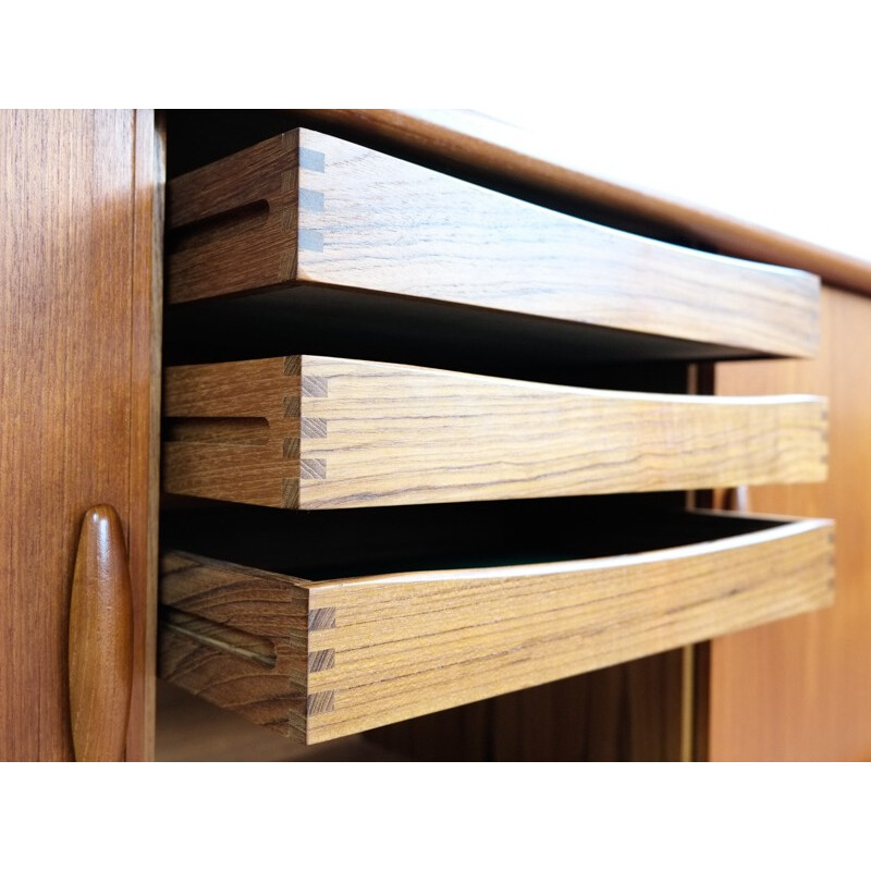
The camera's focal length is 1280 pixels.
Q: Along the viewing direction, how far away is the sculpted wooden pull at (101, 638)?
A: 679 millimeters
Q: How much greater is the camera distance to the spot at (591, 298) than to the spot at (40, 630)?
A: 138 millimeters
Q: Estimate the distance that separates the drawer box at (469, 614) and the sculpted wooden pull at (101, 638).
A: 201 millimeters
